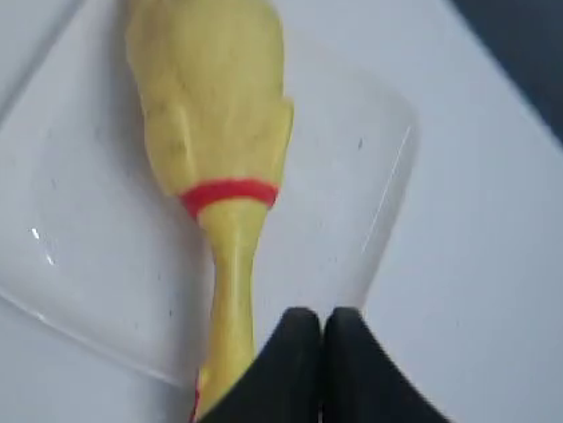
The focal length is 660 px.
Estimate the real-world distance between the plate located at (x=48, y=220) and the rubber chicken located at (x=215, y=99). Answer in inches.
4.8 inches.
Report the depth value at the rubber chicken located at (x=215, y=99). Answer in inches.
13.4 inches.
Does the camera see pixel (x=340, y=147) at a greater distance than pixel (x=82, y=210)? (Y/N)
Y.
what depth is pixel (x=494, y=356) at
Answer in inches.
17.5 inches.
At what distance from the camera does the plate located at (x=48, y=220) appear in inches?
15.0 inches.
